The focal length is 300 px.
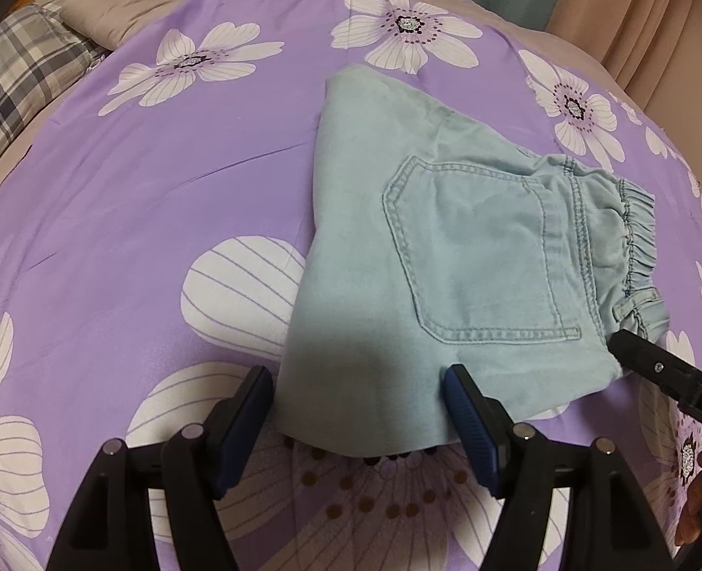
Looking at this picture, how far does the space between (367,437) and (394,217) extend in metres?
0.088

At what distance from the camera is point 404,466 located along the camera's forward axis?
0.105 meters

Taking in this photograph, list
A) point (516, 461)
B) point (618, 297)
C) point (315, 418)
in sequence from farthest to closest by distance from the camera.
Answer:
point (618, 297) > point (315, 418) > point (516, 461)

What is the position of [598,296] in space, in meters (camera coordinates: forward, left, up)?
(0.134, -0.145, -0.005)

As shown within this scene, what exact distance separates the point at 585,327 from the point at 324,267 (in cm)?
13.9

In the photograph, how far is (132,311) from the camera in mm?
123

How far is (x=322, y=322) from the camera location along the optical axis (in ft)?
0.343

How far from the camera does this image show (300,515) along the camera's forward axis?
0.090 meters

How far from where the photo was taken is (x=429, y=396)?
0.103m

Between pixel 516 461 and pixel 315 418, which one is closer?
pixel 516 461

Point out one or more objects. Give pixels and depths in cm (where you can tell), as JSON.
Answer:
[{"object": "plaid pillow", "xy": [11, 90]}, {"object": "folded light-blue jeans", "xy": [410, 248], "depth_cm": 12.4}]

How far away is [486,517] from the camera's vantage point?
0.092 meters

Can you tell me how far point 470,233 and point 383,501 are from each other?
130 millimetres

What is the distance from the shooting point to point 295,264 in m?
0.148

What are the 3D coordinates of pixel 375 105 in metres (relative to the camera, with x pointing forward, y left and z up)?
(0.145, -0.013, 0.100)

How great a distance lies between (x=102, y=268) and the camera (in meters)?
0.131

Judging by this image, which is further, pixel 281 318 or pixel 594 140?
pixel 594 140

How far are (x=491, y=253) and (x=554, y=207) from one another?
0.060 meters
